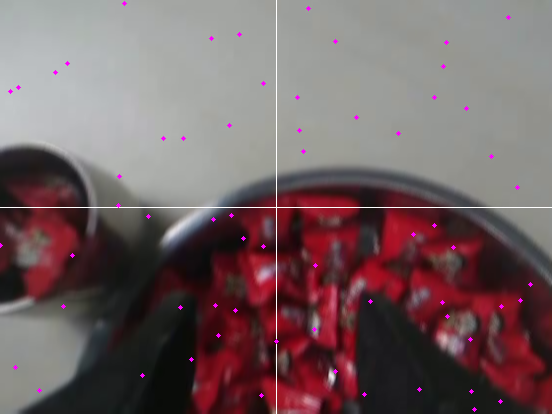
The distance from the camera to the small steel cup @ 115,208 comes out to 206 mm.
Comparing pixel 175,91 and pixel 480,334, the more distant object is pixel 175,91.
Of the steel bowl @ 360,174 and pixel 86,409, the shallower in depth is pixel 86,409.
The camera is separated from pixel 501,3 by 279 mm.
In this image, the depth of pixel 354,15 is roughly 281 mm.
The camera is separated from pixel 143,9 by 288 mm.
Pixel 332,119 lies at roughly 268 mm from the camera.
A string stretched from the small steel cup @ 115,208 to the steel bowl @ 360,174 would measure 109 mm.
